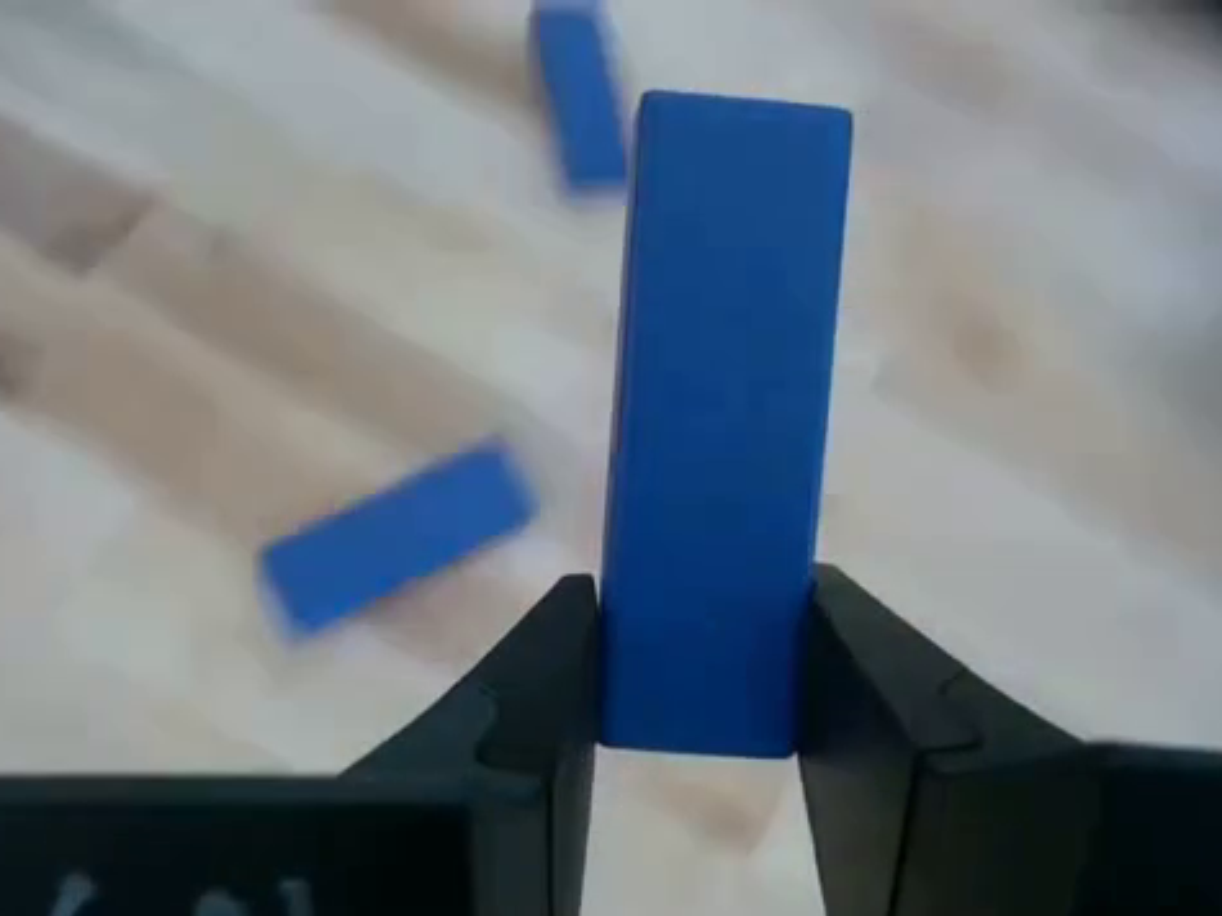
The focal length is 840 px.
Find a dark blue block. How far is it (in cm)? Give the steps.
Location: (744, 158)
Edge pixels: (691, 750), (747, 101)
Size in the image = √((747 - 691)² + (750 - 101)²) = 651 px
Physical size ≈ 7.0 cm
Distance from the camera = focal length · physical size / size in the image = 840 · 7.0 / 651 = 9.0 cm
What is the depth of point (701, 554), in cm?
9.0
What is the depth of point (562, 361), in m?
0.27
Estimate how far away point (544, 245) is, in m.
0.28
